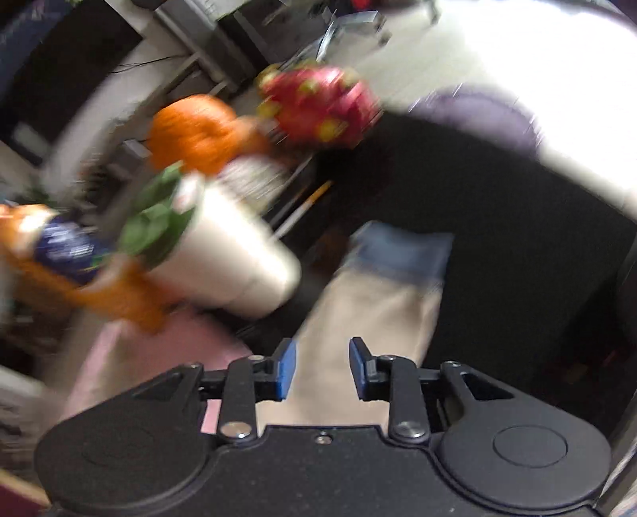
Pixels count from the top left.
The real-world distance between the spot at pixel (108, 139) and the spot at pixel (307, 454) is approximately 247.9 cm.
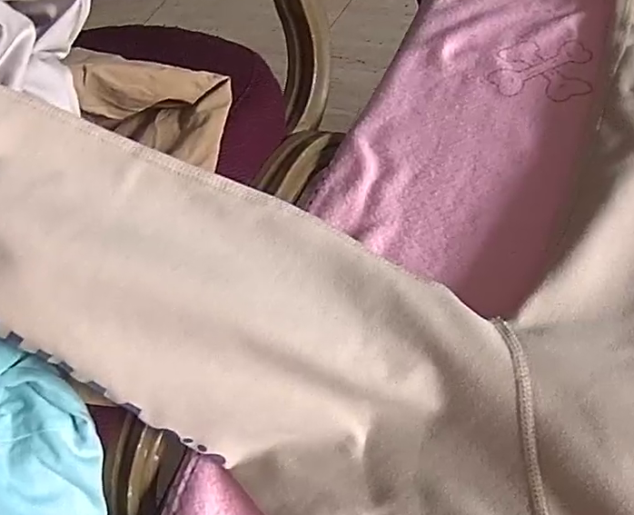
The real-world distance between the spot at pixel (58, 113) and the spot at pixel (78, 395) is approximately 15.1 cm.
